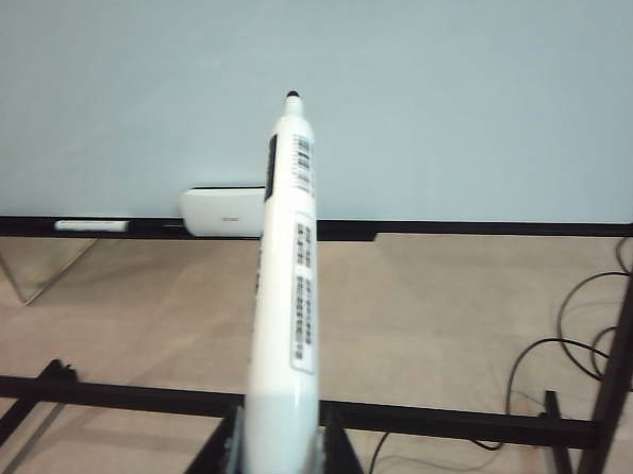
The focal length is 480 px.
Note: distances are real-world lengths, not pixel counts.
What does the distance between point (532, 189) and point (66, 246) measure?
80.18 inches

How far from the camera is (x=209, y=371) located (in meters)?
1.38

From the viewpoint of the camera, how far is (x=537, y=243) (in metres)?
1.68

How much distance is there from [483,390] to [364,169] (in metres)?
0.87

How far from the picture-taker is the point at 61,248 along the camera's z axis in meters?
2.07

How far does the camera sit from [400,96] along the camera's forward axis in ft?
1.61

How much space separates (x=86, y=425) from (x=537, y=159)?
4.148 feet

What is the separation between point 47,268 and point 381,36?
1889 mm

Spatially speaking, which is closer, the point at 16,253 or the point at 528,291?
the point at 528,291

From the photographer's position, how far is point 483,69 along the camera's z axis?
461 mm

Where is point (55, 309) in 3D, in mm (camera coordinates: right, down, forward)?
(-915, 256, 1738)

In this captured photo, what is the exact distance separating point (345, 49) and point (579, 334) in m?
1.16

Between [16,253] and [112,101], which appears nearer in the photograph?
[112,101]

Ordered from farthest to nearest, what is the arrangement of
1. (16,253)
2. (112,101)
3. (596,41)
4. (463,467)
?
(16,253)
(463,467)
(112,101)
(596,41)

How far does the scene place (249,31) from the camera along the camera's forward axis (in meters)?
0.49

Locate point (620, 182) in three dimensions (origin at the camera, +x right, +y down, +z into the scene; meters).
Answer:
(0.313, -0.056, 0.492)

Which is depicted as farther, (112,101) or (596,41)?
(112,101)

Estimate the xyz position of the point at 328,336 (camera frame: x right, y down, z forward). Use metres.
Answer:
(0.035, 0.293, 1.429)

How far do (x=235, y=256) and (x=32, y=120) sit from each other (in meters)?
1.29

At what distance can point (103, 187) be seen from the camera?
64.3 cm

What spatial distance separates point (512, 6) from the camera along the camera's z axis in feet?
1.40

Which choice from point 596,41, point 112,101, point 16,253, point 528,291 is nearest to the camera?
point 596,41

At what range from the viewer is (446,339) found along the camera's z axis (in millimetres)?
1356
